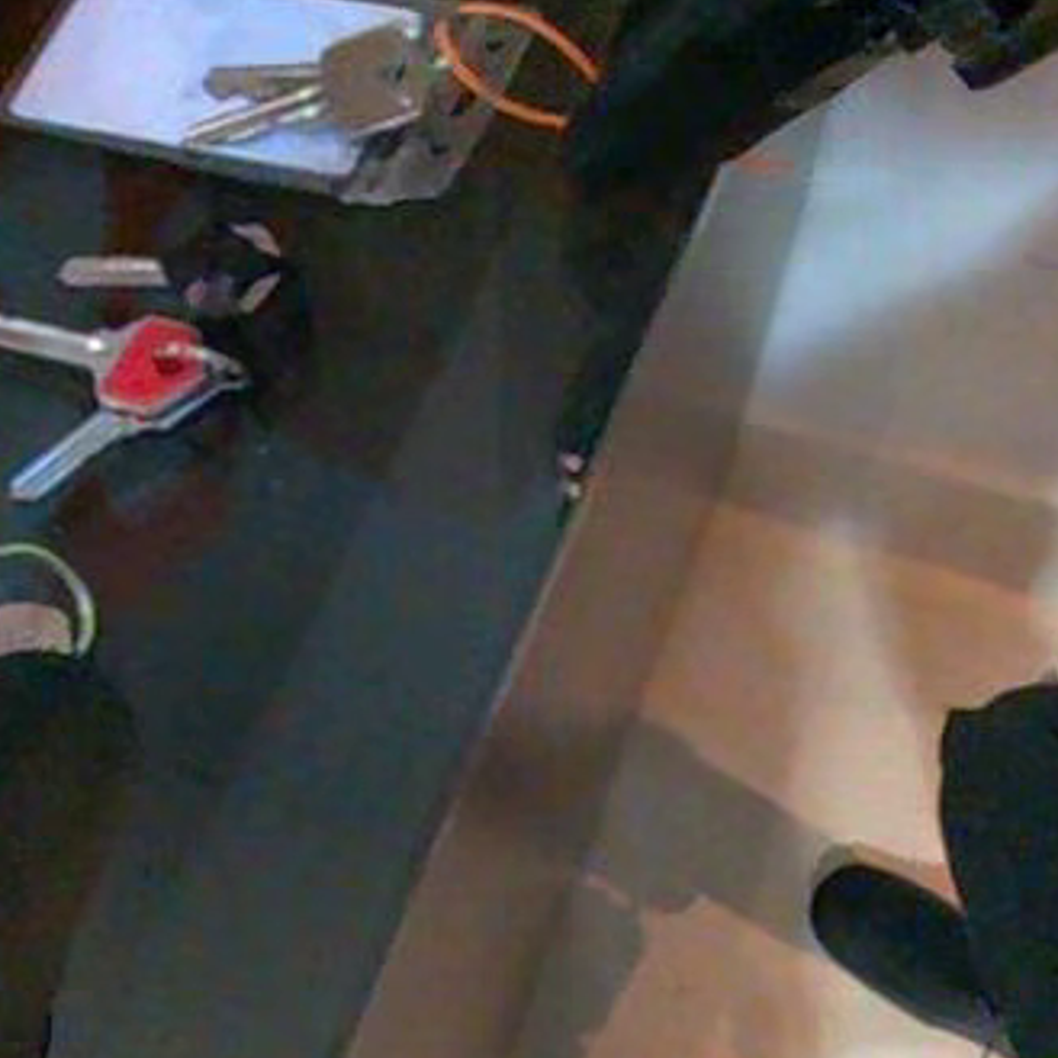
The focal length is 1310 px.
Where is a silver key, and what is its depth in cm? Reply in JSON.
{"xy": [371, 85], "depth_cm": 28.0}
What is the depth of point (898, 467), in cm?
81.3
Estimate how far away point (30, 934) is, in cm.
8.0
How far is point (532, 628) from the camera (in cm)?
24.2
